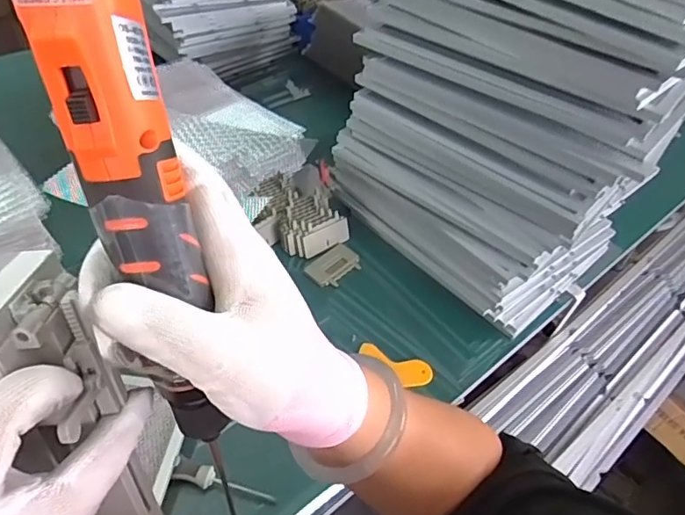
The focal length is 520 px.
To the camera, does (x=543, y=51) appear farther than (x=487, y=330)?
No

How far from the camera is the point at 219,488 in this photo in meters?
0.557

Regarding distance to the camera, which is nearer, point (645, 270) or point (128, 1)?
point (128, 1)

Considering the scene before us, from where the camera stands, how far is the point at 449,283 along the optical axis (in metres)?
0.753

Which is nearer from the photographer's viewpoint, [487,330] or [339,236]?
[487,330]

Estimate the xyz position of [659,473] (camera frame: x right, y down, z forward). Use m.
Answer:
(0.636, 0.434, 1.038)

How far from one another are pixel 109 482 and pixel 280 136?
2.298 feet

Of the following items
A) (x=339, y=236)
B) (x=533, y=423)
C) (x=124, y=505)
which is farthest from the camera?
(x=533, y=423)

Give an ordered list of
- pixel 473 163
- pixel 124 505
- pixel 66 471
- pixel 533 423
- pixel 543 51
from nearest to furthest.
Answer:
pixel 66 471
pixel 124 505
pixel 543 51
pixel 473 163
pixel 533 423

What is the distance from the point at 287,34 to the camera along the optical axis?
121.7 centimetres

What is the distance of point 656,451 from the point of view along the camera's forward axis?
1034mm

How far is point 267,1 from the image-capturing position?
1.110 meters

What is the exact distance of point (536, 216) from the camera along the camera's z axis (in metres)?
0.610

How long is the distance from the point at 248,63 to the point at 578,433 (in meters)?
1.012

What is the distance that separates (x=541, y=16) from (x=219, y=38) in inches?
30.92

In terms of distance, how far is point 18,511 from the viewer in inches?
7.82

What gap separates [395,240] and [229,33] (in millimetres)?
628

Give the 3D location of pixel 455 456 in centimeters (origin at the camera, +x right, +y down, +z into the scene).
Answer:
(7.5, 13.3, 34.4)

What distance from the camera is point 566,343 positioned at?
88.2 centimetres

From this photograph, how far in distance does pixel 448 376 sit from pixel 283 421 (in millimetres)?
669

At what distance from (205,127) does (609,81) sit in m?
0.629

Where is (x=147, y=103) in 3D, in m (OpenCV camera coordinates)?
(-0.067, -0.053, 0.176)

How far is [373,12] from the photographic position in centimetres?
62.6
